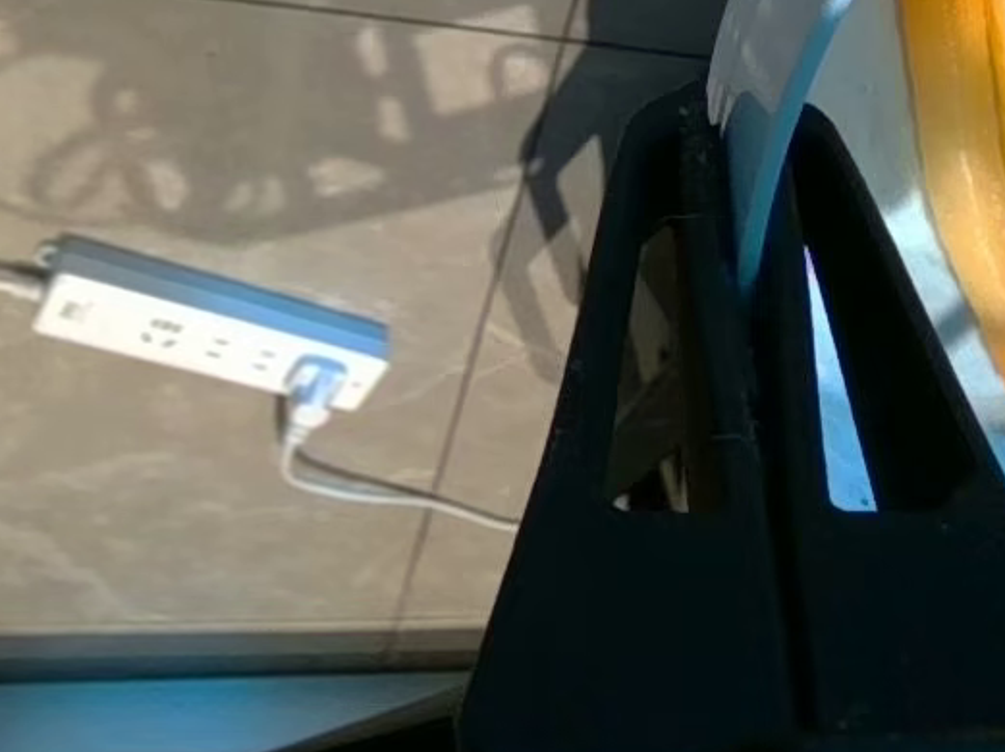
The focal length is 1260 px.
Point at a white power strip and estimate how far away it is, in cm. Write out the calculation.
Location: (132, 305)
Edge pixels: (46, 282), (384, 369)
Apparent size = √((384 − 46)² + (369 − 282)²) = 349 px
True size ≈ 21.2 cm
Depth = focal length × true size ÷ apparent size = 1260 × 21.2 ÷ 349 = 76.5 cm
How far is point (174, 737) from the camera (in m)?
1.038
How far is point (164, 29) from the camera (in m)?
0.664
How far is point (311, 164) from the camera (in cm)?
74.1
